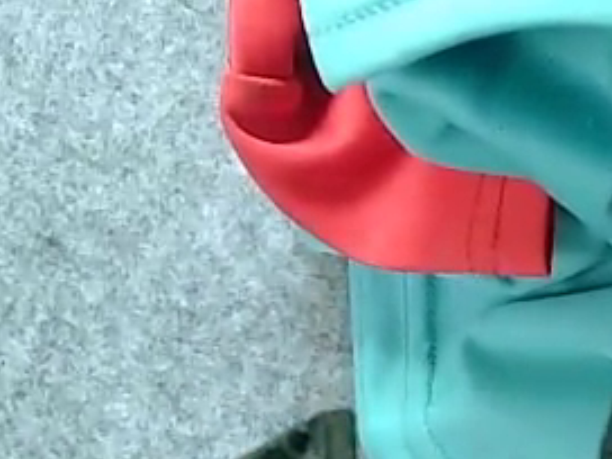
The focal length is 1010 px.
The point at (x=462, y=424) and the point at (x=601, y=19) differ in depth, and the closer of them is the point at (x=601, y=19).
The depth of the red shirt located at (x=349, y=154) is 23 centimeters.
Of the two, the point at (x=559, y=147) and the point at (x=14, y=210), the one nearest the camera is the point at (x=559, y=147).
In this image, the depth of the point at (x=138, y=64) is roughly 30 centimeters.
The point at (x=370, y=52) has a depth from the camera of 16 centimeters.
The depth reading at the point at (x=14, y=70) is 32 centimeters.
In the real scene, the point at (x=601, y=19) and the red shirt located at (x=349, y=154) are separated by 10 centimeters, point to point.
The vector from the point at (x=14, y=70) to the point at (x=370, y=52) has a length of 19 centimeters.
